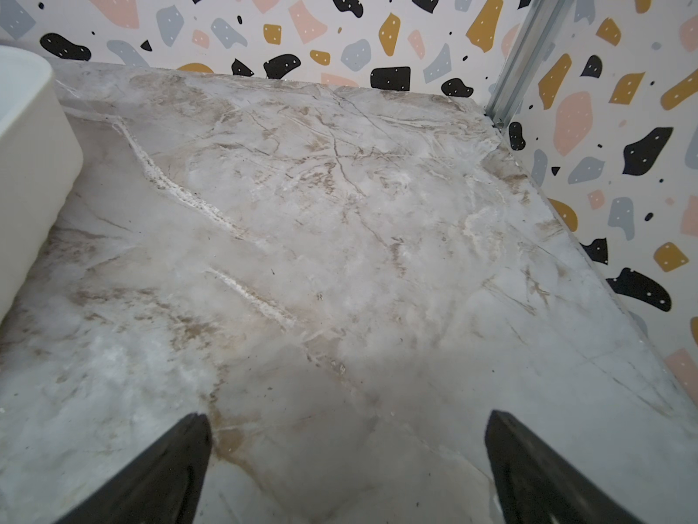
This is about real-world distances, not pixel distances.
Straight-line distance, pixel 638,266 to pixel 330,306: 29.3 centimetres.
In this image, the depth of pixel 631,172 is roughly 28.0 centimetres.
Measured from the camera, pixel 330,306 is 19.0 centimetres away.
